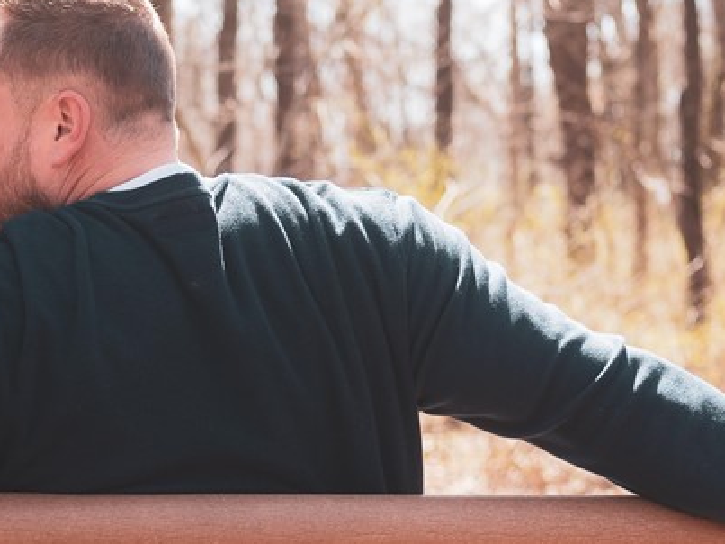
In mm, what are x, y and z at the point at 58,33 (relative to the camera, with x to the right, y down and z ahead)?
(-439, -346, 2231)

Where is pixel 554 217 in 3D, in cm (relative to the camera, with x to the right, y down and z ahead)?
(121, -35, 1016)

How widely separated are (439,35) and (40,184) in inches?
903

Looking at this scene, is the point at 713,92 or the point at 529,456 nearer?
the point at 529,456

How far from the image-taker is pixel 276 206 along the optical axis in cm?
205

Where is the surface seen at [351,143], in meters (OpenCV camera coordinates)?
(-0.09, -1.01, 12.37)

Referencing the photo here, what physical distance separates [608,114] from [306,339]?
20.4m

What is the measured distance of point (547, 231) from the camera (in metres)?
9.94

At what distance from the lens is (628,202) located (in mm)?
13892

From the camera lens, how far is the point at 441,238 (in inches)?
83.0

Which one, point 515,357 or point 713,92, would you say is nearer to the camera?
point 515,357

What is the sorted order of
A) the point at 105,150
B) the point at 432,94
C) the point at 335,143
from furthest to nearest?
the point at 432,94 → the point at 335,143 → the point at 105,150

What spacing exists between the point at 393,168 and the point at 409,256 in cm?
833

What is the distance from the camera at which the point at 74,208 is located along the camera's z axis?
6.63 ft

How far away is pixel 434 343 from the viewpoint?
2.10 metres

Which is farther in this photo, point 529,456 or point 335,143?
point 335,143

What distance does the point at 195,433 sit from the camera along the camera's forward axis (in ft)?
6.43

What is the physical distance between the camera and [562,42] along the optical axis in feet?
56.7

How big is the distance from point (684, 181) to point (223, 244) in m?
14.0

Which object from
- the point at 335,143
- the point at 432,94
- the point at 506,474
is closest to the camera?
the point at 506,474

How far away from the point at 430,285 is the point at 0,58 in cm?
72

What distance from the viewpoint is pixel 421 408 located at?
7.42 ft

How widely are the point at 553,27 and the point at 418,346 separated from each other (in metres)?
15.6
